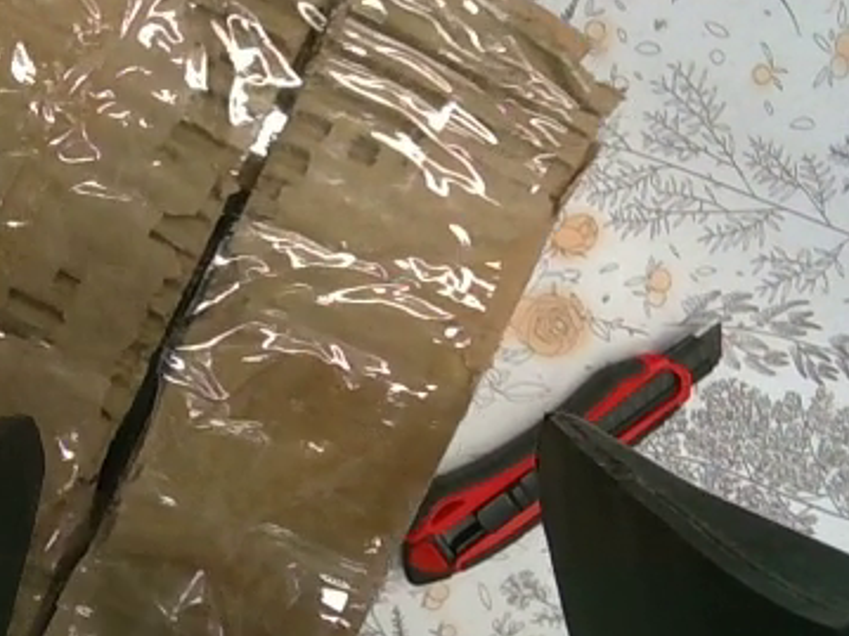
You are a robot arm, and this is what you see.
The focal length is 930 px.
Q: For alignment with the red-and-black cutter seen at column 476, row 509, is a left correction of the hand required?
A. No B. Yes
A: A
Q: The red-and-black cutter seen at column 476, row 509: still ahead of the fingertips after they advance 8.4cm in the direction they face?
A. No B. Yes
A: B
